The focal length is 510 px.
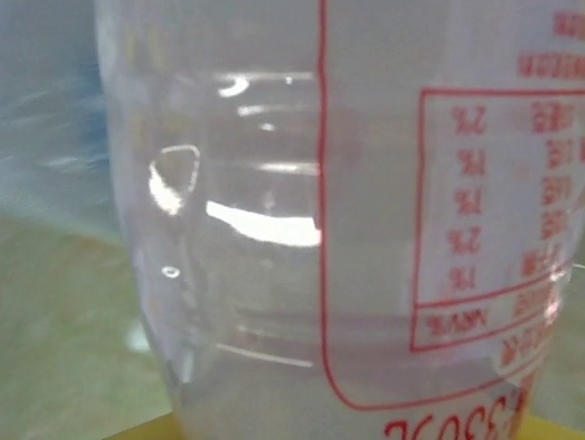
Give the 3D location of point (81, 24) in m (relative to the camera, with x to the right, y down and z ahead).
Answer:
(-0.104, -0.097, 0.256)

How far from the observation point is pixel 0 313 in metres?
0.559

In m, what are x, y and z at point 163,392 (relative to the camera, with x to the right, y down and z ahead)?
(-0.102, 0.136, 0.410)

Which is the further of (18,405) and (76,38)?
(18,405)

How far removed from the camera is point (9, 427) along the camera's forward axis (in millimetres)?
492

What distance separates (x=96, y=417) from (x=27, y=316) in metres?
0.155

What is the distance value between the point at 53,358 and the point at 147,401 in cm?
13.3

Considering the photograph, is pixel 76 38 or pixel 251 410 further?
pixel 76 38

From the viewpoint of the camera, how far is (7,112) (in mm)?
250

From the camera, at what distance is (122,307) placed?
0.463 meters

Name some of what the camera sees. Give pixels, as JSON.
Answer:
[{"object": "red-labelled plastic bottle", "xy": [341, 227]}]

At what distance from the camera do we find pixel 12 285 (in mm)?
563

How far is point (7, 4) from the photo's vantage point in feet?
0.744

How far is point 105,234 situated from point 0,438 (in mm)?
254

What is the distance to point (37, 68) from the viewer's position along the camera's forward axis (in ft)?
0.808

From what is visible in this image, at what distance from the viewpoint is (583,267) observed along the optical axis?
275 mm

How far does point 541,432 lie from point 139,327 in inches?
16.32

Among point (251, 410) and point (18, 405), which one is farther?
point (18, 405)
